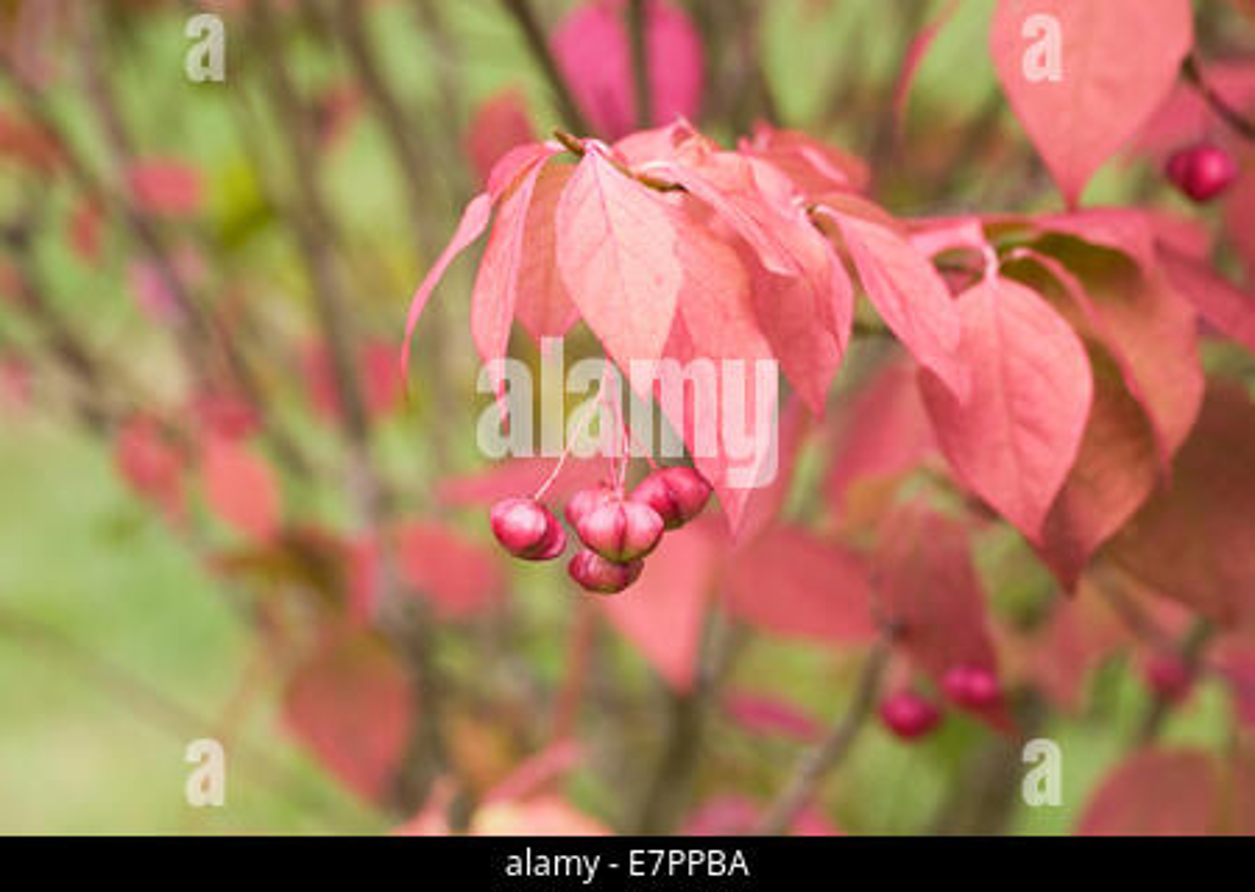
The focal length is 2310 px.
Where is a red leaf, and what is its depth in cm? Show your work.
Position in the image: (720, 374)
Edges: (701, 229), (737, 528)
Span in pixels = sqrt((737 - 701)^2 + (528 - 229)^2) = 301 px
Physical span: about 4.0 cm
Depth = focal length * physical span / span in pixels = 2310 * 4.0 / 301 = 30.7 cm
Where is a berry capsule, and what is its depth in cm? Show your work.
Position in the image: (673, 494)
Edges: (631, 494), (709, 497)
Span in pixels = sqrt((709 - 631)^2 + (497 - 494)^2) = 78 px
Physical span: about 1.1 cm
Depth = focal length * physical span / span in pixels = 2310 * 1.1 / 78 = 32.6 cm
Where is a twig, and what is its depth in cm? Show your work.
Position in the image: (826, 748)
Edges: (768, 834), (888, 648)
Span in pixels = sqrt((888 - 768)^2 + (834 - 648)^2) = 221 px
Physical span: about 4.6 cm
Depth = focal length * physical span / span in pixels = 2310 * 4.6 / 221 = 48.1 cm
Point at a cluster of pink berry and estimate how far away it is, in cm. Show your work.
Position in the image: (603, 525)
Edges: (503, 547), (709, 497)
Span in pixels = sqrt((709 - 503)^2 + (547 - 497)^2) = 212 px
Physical span: about 3.0 cm
Depth = focal length * physical span / span in pixels = 2310 * 3.0 / 212 = 32.7 cm
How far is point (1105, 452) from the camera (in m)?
0.37
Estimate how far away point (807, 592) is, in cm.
51.8
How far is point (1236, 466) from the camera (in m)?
0.39
